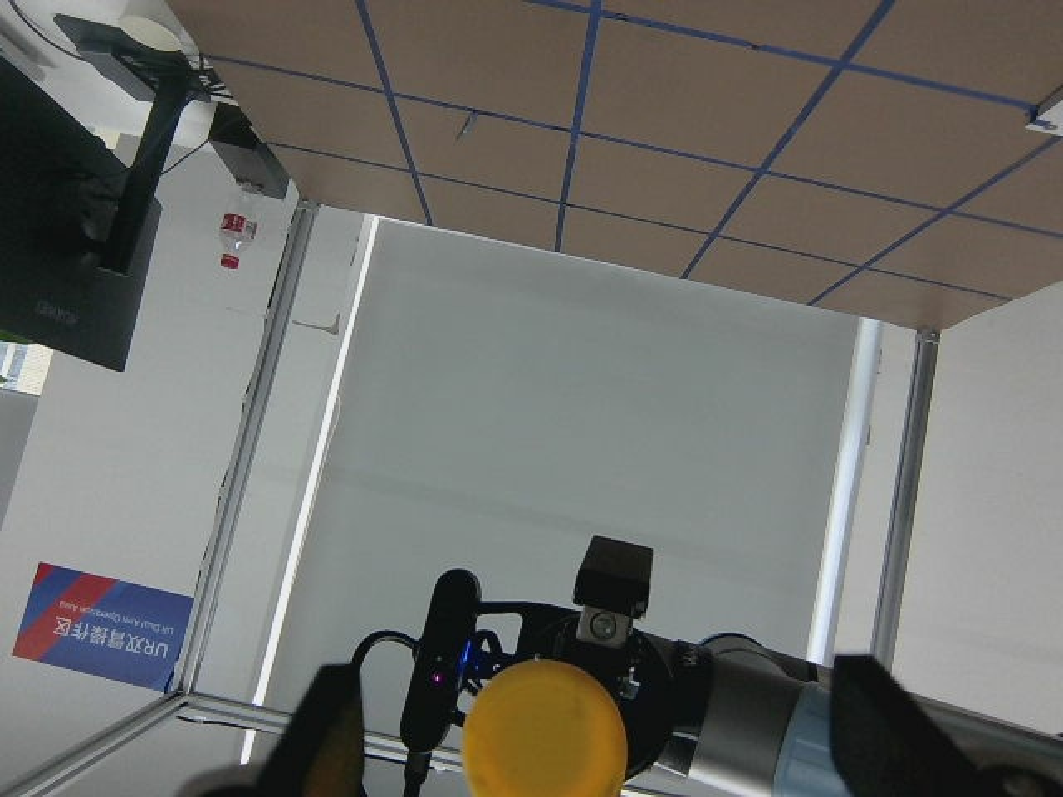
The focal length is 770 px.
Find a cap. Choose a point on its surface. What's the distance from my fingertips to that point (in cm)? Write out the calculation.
Where the fingertips would meet: at (593, 682), depth ≈ 16.0 cm
Cap: at (543, 726), depth ≈ 19.3 cm
Ahead = object depth - fingertip depth = 19.3 - 16.0 = 3.3 cm
Right of the fingertips ≈ -1.0 cm
Down from the fingertips ≈ 2.4 cm
Distance = √(ahead² + right² + down²) = √(3.3² + (-1.0)² + 2.4²) = 4.2 cm
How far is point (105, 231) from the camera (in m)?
1.20
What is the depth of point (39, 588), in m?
2.34
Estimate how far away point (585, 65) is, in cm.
82.1
